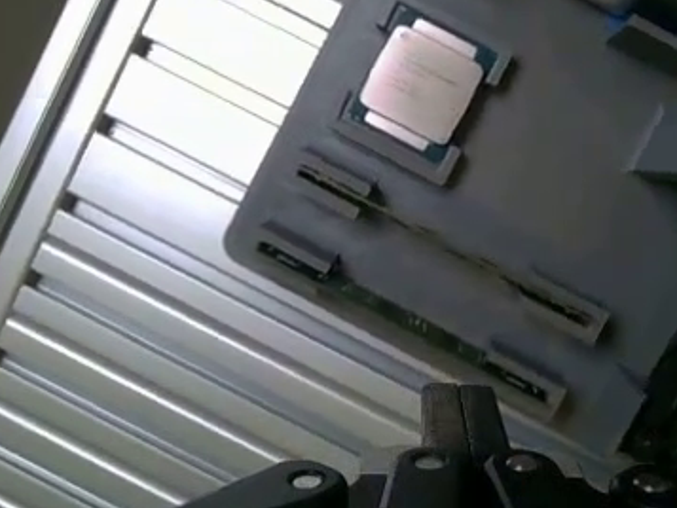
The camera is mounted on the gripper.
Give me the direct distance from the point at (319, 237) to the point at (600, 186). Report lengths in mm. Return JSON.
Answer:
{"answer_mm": 125}
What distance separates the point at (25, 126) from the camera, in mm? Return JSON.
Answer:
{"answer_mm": 354}
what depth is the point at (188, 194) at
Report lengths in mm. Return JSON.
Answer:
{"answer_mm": 349}
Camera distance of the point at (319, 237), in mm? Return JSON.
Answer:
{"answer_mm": 335}
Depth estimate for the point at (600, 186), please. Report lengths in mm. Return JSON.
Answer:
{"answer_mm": 314}
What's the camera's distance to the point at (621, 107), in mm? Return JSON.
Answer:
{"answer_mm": 309}
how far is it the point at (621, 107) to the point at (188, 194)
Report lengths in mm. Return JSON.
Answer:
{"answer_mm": 197}
